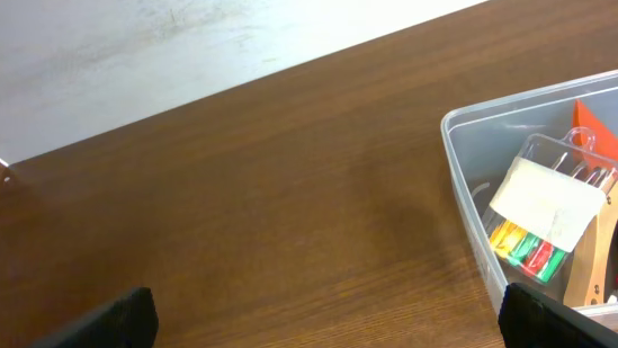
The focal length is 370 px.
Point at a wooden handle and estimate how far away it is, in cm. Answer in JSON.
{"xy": [583, 292], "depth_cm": 27.5}
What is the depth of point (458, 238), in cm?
35.6
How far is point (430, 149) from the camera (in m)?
0.432
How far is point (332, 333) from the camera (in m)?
0.331
